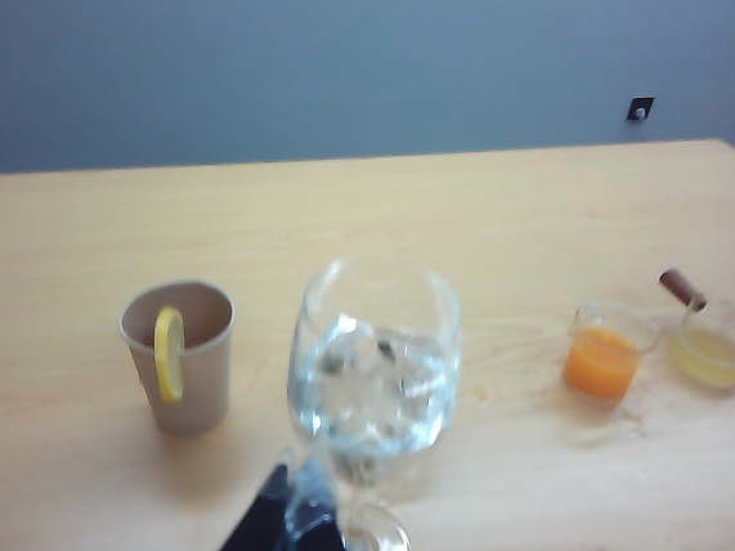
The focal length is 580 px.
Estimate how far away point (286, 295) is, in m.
0.556
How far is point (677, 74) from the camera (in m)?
2.173
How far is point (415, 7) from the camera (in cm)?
175.0
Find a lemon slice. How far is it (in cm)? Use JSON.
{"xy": [169, 336], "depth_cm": 34.3}
